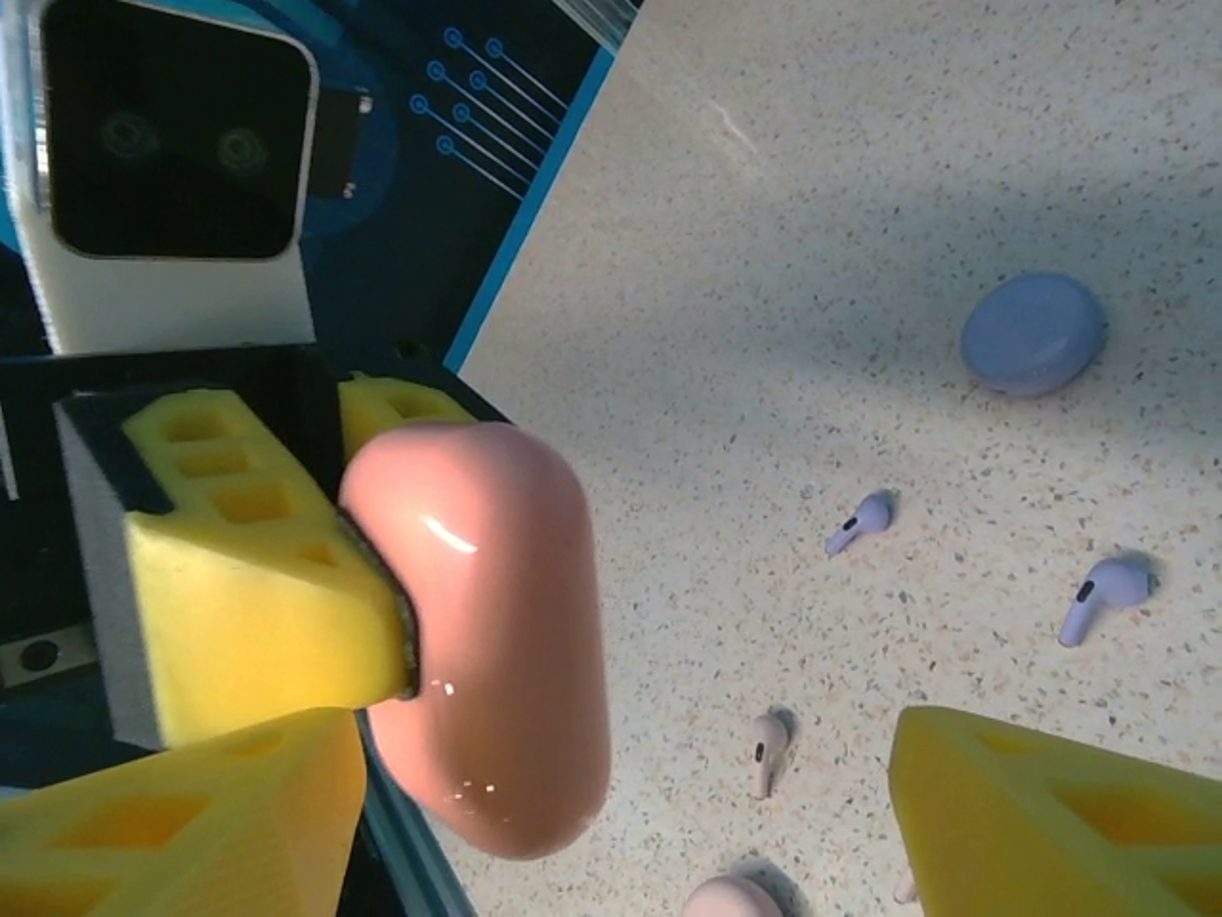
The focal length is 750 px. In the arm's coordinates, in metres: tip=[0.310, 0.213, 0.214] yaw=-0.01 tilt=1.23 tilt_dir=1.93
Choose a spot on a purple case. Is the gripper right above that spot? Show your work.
Purple case: pixel (1032, 331)
Where the gripper would land: (1143, 878)
Offset right in the image ≈ 0.034 m (measured in the arm's xy plane; from this camera angle, the point appears left of the landing spot)
Offset up in the image ≈ 0.174 m
Image right, in the arm's axes = (cos(yaw), sin(yaw)) = (cos(-0.01), sin(-0.01)) = (1.000, -0.010)
Image up, in the arm's axes = (-sin(yaw), cos(yaw)) = (0.010, 1.000)
Move = offset right × image right + offset up × image up = 0.034 × (1.000, -0.010) + 0.174 × (0.010, 1.000) = (0.036, 0.174) m
Goal = tip + move = (0.310, 0.213) + (0.036, 0.174) = (0.346, 0.387) m
Distance to move = √(0.036² + 0.174²) = 0.178 m
Lined up (within 0.02 m)? 0.178 ≥ 0.02, so no
